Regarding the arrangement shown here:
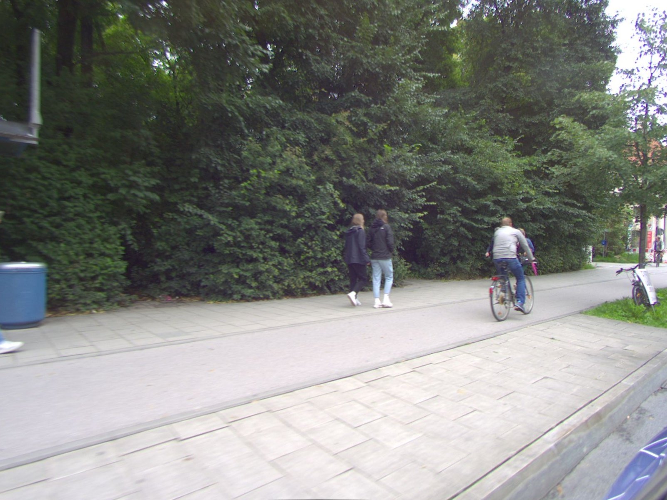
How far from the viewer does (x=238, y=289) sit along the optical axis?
8187 mm

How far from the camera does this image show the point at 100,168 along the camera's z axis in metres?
7.13

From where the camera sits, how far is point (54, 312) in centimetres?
650

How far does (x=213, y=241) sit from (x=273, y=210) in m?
1.49

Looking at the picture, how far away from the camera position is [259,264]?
326 inches

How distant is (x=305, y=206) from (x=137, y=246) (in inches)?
142

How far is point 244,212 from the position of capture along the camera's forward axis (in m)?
8.57

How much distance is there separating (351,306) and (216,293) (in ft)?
9.27

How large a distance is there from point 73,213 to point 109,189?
1.48 m

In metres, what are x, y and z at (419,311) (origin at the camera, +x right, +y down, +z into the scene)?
(1.52, 1.04, 7.40)

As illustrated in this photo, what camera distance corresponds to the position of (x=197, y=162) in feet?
28.2

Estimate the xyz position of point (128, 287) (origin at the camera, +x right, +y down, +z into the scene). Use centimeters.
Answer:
(-444, 78, 884)

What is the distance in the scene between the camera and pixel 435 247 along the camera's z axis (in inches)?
533

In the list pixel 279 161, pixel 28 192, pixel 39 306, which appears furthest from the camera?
pixel 279 161

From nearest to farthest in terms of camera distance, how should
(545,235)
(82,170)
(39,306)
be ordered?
(39,306)
(82,170)
(545,235)

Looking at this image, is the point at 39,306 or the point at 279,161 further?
the point at 279,161

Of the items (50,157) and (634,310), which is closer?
(50,157)

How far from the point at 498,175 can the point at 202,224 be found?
10.3 meters

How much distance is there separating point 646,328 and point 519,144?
12.5m

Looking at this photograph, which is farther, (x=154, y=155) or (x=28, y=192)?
(x=154, y=155)

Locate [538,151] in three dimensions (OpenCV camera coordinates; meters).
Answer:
(7.79, -3.62, 15.94)

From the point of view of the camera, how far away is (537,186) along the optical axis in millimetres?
16304

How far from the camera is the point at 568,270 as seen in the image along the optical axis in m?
19.3
